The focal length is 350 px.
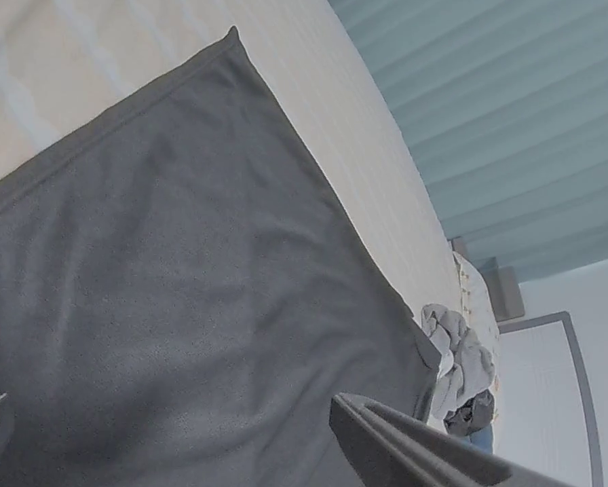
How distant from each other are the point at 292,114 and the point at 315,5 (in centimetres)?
65.1

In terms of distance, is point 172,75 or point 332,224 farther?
point 332,224

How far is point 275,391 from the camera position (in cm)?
24.0

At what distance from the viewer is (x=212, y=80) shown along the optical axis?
0.27 meters

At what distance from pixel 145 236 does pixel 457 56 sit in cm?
161.8

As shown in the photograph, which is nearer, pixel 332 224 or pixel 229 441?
pixel 229 441

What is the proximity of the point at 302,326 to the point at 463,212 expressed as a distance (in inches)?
67.02

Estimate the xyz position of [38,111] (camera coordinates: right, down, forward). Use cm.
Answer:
(-12.9, -6.9, 13.5)

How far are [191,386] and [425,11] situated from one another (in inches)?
64.12

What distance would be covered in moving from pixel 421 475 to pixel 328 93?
60.8 centimetres

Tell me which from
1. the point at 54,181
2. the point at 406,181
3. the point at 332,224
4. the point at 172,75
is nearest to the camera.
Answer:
the point at 54,181

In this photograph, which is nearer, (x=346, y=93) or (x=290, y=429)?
(x=290, y=429)

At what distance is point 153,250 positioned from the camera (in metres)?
0.18

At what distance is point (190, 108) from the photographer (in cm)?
23.8

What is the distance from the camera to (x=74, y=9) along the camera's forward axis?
167 millimetres

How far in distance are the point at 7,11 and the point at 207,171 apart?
165 mm

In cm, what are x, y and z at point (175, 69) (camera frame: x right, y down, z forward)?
(-9.1, -13.5, 23.9)

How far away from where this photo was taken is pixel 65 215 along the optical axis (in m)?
0.14

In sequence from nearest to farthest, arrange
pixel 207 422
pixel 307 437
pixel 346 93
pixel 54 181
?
pixel 54 181, pixel 207 422, pixel 307 437, pixel 346 93

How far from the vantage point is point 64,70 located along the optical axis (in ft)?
0.51

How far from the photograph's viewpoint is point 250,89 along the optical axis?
32.0cm

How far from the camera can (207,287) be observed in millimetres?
207

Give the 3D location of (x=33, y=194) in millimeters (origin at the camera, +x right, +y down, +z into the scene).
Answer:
(-118, -22, 124)
